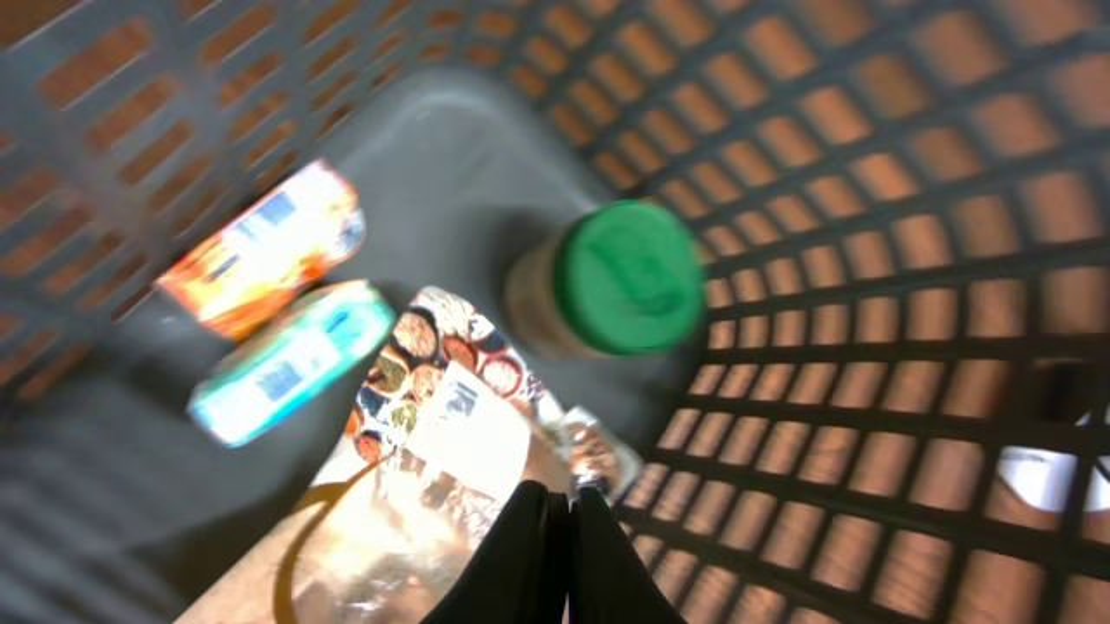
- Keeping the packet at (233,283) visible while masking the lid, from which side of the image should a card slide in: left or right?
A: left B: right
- B
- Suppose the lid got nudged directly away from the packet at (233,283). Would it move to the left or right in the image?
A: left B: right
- B
